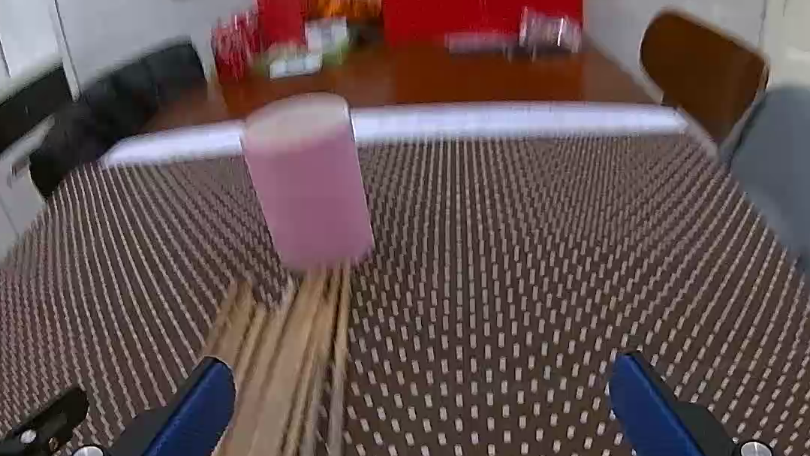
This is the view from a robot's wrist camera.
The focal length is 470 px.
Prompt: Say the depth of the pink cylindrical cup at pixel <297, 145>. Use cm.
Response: 28.9 centimetres

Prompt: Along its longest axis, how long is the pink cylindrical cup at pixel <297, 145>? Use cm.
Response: 13.5 centimetres

